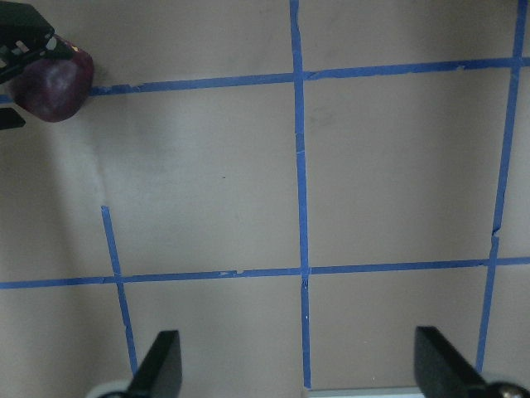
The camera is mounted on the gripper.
Is the target, the dark maroon apple at (52, 87), left or right of where the fingers are?
[1] right
[2] left
2
If the hand keeps moving straight where it points, how far until the fingertips are level with the dark maroon apple at (52, 87)?
[1] 23.0 cm
[2] 14.0 cm
1
